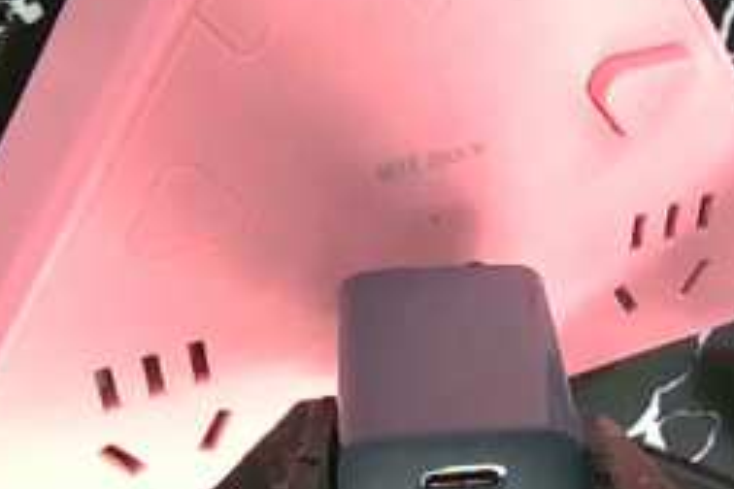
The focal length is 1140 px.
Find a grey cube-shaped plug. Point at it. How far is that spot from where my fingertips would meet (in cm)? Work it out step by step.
Where the fingertips would meet: at (464, 437), depth ≈ 14.9 cm
Grey cube-shaped plug: at (458, 417), depth ≈ 13.0 cm
Ahead = object depth - fingertip depth = 13.0 - 14.9 = -1.9 cm
Right of the fingertips ≈ 0.0 cm
Down from the fingertips ≈ -0.5 cm
Total distance = √(ahead² + right² + down²) = √((-1.9)² + 0.0² + (-0.5)²) = 2.0 cm
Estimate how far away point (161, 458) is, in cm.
16.4
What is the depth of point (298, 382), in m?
0.167
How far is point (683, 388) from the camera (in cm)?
25.3
